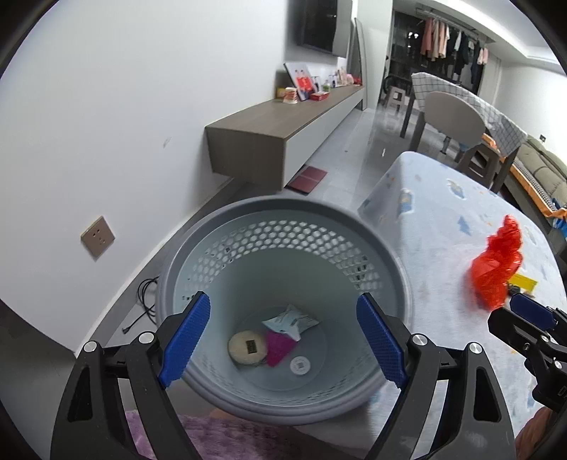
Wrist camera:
Q1. How far is the surface at column 385, row 185 to the surface at column 136, row 244?
A) 1402 mm B) 237 mm C) 775 mm D) 428 mm
A1. C) 775 mm

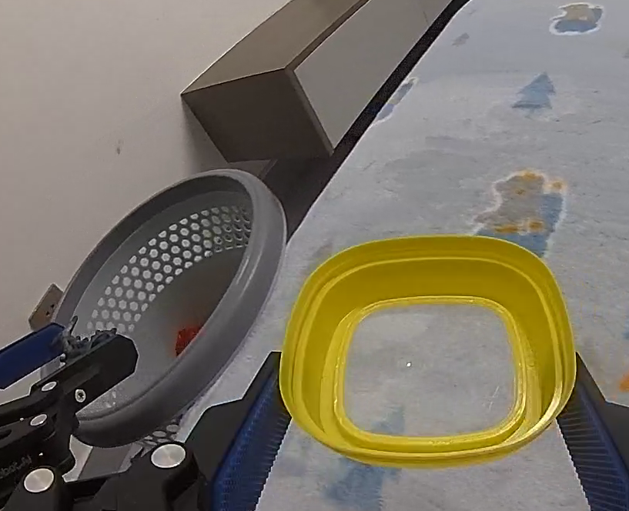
Q2. How far is the surface at column 108, row 88 to the surface at column 598, row 217?
A) 892 mm B) 395 mm C) 263 mm D) 593 mm
A2. A) 892 mm

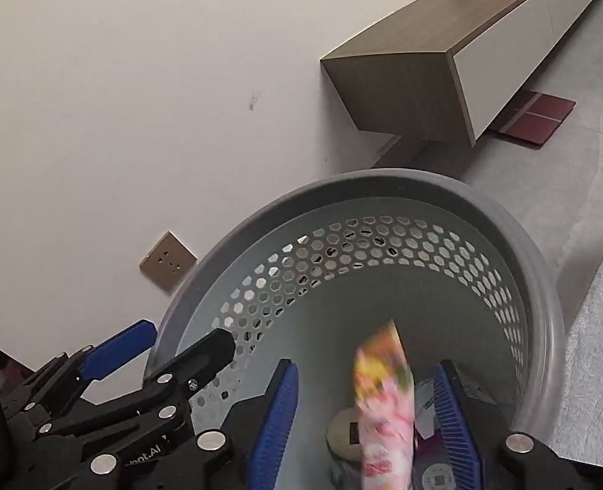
Q3. How far is the surface at column 399, row 179 to the surface at column 435, row 319?
A) 70 mm B) 35 mm C) 138 mm
A3. C) 138 mm

